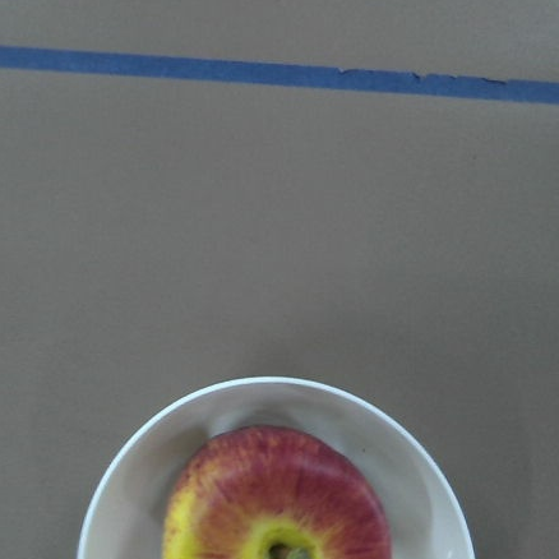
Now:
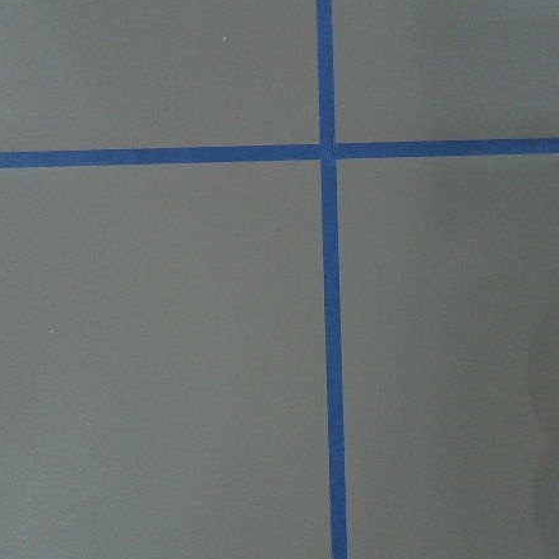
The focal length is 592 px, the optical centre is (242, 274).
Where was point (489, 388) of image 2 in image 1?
out of view
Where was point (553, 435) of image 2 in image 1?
[59, 510]
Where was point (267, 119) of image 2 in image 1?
out of view
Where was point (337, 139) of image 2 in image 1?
out of view
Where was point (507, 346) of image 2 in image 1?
[8, 355]
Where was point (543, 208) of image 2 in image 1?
[95, 153]
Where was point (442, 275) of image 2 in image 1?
out of view
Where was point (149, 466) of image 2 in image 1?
out of view
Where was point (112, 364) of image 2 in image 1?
out of view
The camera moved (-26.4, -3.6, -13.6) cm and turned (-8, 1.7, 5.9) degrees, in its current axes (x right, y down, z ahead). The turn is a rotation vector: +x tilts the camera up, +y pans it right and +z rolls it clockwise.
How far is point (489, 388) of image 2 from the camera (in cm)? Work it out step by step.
Same point in image 1: out of view, so can't triangulate
Depth by eye: about 37.1 cm
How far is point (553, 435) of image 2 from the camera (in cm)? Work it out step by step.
Same point in image 1: (59, 510)
Lens distortion: small
Corrected for the turn = (59, 510) rotated by (8, -1.7, -5.9) degrees = (69, 438)
Parallax in x = 69 - 553 = -484 px
Pixels from centre = 69 - 242 = -173 px
Depth = (focal length * move right - pixels from centre * move ahead) / parallax = (592 * (-26.4) - (-173) * (-13.6)) / (-484) = (-15628.8 - 2352.8) / (-484) = -17981.6 / (-484) = 37.2 cm
